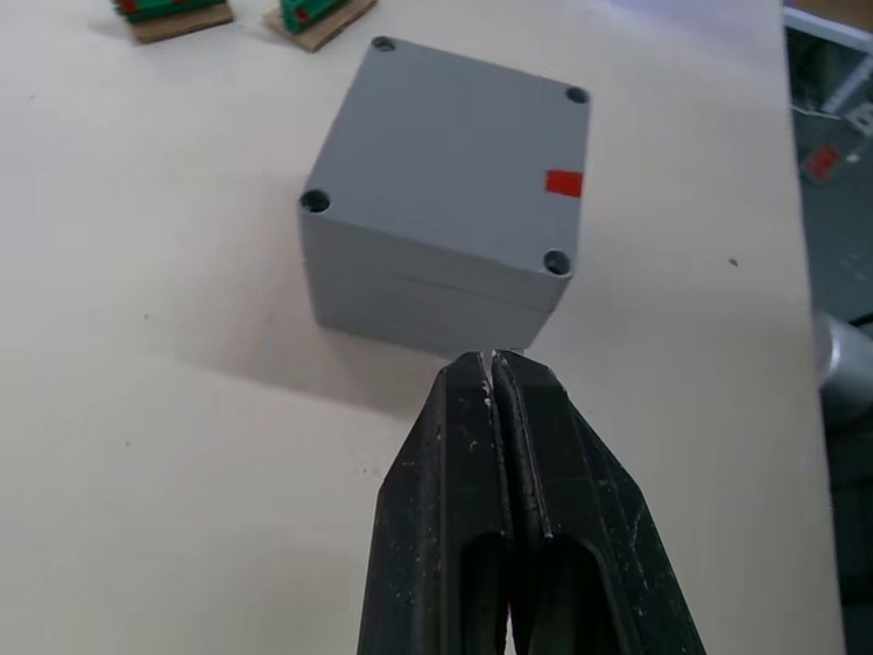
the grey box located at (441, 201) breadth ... 7.0 centimeters
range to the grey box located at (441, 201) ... 13.8 centimeters
